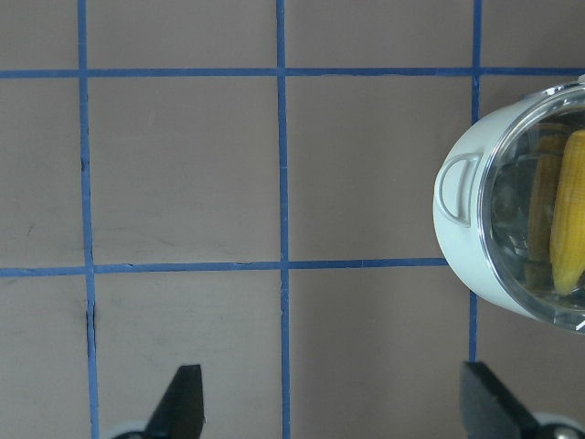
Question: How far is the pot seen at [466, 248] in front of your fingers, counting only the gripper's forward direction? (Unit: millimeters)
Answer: Approx. 274 millimetres.

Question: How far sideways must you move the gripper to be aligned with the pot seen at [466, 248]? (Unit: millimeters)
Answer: Right by 163 millimetres.

